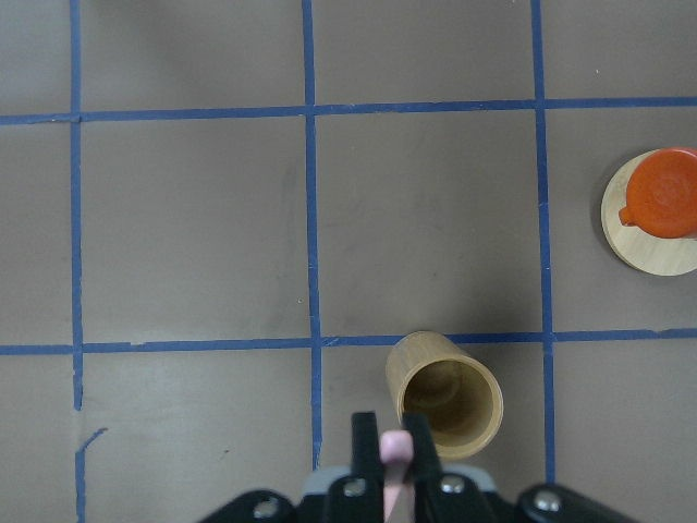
How far into the scene is the spot at pixel (432, 226), counting from the camera?
A) 51.7 cm
B) 109.9 cm
Answer:
A)
depth from camera for the spot at pixel (595, 470)
A) 51.6 cm
B) 11.0 cm
C) 23.8 cm
D) 5.1 cm
Answer:
A)
Need depth of the spot at pixel (122, 153) from the camera.
A) 22.5 cm
B) 52.0 cm
C) 14.8 cm
D) 34.2 cm
Answer:
B)
Calculate the distance from the spot at pixel (432, 226) to the spot at pixel (600, 476).
A) 44.5 cm
B) 31.0 cm
C) 15.1 cm
D) 21.7 cm
Answer:
B)
